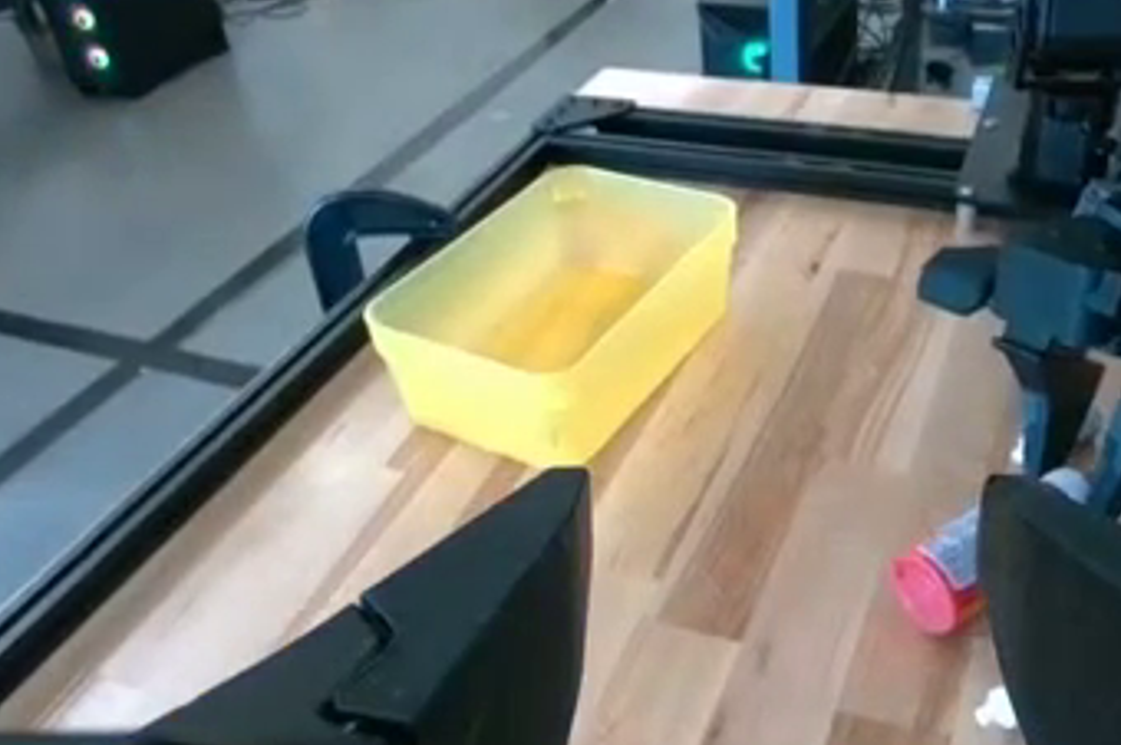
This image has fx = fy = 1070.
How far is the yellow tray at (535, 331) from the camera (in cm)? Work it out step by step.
True span ≈ 20.8 cm
Opposite edges: (421, 422), (723, 199)
Span in pixels = √((723 - 421)² + (422 - 199)²) = 375 px
Depth = focal length × true span / span in pixels = 1070 × 20.8 / 375 = 59.3 cm
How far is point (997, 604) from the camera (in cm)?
10.1
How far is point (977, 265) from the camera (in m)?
0.481
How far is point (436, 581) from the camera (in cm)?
7.7
